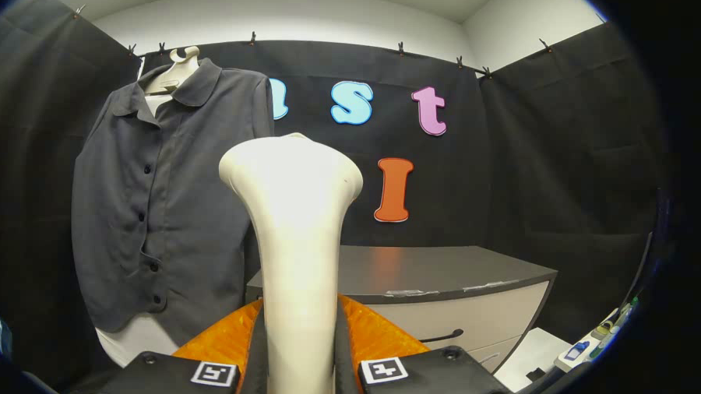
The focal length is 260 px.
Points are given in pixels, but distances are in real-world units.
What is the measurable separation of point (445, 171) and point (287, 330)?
1199 mm

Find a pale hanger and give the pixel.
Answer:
(178, 68)

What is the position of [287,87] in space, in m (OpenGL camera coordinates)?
(-0.278, 0.592, -1.070)

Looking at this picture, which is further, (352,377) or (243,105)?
(243,105)

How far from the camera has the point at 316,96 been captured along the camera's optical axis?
3.568 ft

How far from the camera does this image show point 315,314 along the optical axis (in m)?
0.10

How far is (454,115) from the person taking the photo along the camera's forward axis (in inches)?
47.35

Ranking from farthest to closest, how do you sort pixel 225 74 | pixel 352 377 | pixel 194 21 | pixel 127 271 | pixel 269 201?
pixel 194 21
pixel 225 74
pixel 127 271
pixel 269 201
pixel 352 377

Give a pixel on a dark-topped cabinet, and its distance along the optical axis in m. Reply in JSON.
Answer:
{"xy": [434, 277], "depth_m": 0.432}

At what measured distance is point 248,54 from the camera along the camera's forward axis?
106.3 cm

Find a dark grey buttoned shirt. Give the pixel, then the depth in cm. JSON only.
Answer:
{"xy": [162, 216], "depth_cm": 33.7}

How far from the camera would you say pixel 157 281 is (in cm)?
31.3

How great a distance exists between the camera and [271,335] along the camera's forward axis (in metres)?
0.10

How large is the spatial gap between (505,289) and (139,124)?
30.11 inches

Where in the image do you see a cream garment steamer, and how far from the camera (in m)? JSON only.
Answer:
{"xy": [294, 230], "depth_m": 0.123}

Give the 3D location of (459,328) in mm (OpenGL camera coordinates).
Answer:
(201, -255, -355)

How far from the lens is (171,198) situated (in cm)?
34.5

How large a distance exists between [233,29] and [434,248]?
1.76 m

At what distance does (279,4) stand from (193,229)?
190.4 cm

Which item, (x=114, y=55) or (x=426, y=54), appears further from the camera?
(x=426, y=54)

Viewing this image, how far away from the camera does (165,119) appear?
360 millimetres
